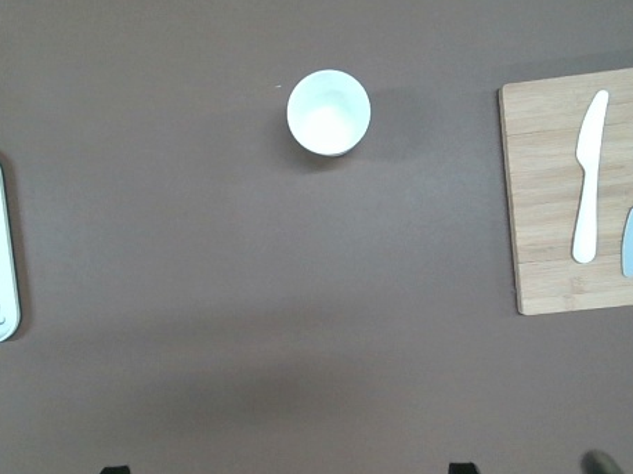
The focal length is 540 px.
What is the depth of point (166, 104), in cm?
57.6
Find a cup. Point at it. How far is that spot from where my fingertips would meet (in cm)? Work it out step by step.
Where the fingertips would meet: pixel (290, 471), depth ≈ 16.4 cm
Cup: pixel (329, 105), depth ≈ 54.6 cm
Forward = object depth - fingertip depth = 54.6 - 16.4 = 38.2 cm
Right of the fingertips ≈ 1.5 cm
Down from the fingertips ≈ -23.5 cm
Straight-line distance = √(forward² + right² + down²) = √(38.2² + 1.5² + (-23.5)²) = 44.9 cm
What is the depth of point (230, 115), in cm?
57.2
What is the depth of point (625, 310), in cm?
55.7
